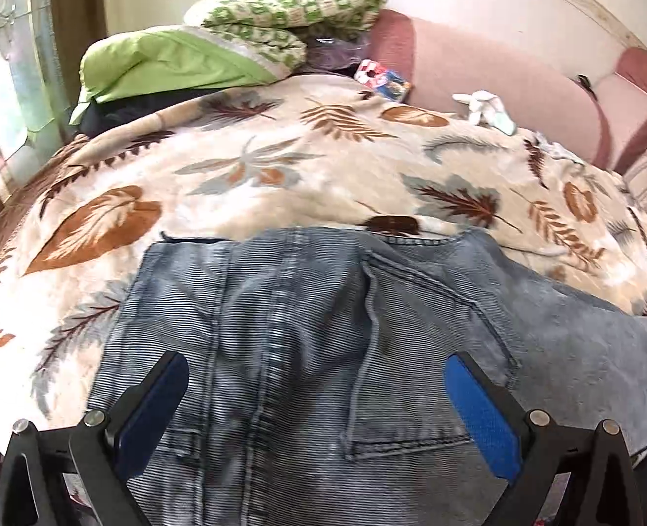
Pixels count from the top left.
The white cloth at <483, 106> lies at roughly 56.0 centimetres from the camera.
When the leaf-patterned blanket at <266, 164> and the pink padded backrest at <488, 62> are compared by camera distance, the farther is the pink padded backrest.
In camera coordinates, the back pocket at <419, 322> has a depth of 18.3 centimetres.
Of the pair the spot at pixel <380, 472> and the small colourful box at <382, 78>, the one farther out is the small colourful box at <382, 78>.
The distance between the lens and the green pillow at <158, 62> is 37.4 centimetres.
